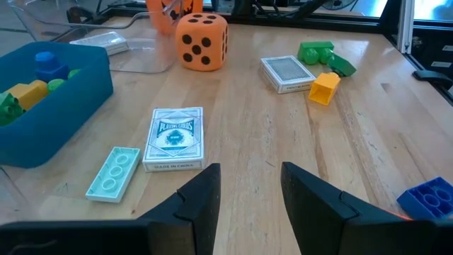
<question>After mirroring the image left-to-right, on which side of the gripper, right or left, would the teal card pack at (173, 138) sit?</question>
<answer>right</answer>
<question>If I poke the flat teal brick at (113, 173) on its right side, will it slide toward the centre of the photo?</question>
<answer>no</answer>
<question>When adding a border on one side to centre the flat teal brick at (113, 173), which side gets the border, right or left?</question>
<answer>left</answer>
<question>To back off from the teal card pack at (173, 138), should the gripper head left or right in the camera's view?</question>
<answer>right</answer>
